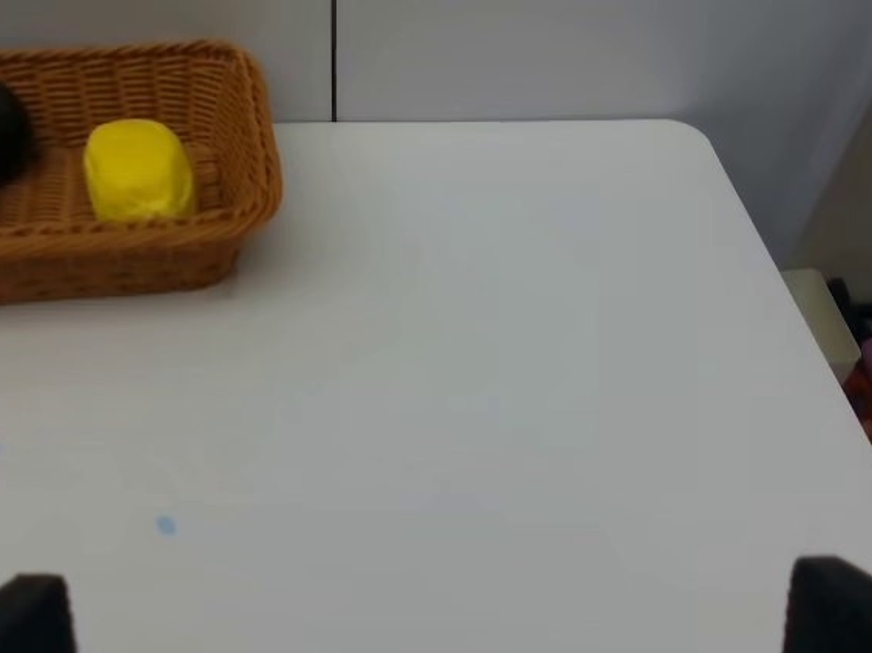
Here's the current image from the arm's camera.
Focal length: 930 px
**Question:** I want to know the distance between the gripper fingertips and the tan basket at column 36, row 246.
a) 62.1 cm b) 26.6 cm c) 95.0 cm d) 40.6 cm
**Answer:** d

